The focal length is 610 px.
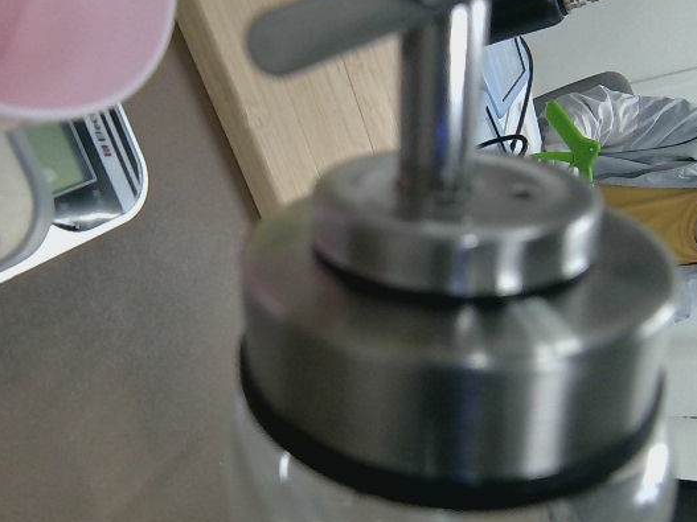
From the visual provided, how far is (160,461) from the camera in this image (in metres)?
0.26

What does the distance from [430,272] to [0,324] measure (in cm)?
14.7

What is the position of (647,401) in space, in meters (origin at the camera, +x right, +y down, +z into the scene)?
(0.111, 0.052, 0.224)

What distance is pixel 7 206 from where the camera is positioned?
0.18 metres

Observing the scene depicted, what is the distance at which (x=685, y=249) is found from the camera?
1239 millimetres

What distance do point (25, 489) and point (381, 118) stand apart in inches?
11.78

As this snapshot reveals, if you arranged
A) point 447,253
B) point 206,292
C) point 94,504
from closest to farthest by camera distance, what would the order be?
point 447,253 < point 94,504 < point 206,292

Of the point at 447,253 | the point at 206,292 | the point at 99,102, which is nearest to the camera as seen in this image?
the point at 99,102

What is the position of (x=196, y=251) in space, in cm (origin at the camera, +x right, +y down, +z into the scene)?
(-7.1, -0.4, 28.5)

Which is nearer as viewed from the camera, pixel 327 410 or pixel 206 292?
pixel 327 410

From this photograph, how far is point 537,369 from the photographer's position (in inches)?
6.42

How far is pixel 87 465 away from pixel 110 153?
0.381 feet

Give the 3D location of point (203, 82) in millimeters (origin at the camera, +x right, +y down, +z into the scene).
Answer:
(-71, -87, 299)

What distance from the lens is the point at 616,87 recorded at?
1.47m

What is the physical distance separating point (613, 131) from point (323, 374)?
4.162 feet

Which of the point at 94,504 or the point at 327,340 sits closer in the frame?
the point at 327,340

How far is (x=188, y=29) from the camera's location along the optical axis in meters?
0.29

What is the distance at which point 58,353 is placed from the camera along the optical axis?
224 mm

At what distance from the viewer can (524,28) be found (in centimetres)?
65.7

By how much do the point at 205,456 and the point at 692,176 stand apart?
4.051 feet

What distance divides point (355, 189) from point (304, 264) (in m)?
0.03

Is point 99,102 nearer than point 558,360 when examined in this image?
Yes

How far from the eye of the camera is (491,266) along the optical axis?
0.17m
